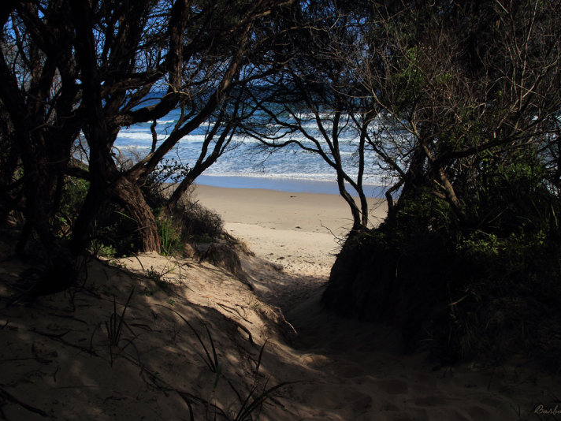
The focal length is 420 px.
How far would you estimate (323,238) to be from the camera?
12.6 meters

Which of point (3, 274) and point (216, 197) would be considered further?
point (216, 197)

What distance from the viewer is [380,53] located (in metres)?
5.41

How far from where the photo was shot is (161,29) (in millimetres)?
5642

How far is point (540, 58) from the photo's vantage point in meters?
4.73

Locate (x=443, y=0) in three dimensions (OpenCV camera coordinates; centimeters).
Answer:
(249, -320, 643)

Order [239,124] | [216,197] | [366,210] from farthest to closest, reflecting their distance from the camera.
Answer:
[216,197], [239,124], [366,210]

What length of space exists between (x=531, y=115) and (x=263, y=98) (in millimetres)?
5047

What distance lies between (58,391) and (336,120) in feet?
20.1

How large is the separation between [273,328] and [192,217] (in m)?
5.20

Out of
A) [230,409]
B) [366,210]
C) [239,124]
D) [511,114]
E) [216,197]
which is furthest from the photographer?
[216,197]

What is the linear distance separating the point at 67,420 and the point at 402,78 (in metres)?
4.89

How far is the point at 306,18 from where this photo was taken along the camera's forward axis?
7068mm

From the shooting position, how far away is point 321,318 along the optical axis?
6089 millimetres

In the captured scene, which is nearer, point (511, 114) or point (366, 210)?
point (511, 114)

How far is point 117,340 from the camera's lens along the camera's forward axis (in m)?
2.73

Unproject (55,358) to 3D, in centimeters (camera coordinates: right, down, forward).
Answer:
(-129, 84, 238)

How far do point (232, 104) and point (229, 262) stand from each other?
3383 mm

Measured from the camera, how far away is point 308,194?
18468mm

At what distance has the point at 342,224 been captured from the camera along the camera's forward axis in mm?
14149

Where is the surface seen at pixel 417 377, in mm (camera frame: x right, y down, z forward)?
(1173, 1430, 3617)

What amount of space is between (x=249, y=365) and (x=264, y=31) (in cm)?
571

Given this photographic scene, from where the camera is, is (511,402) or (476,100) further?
(476,100)
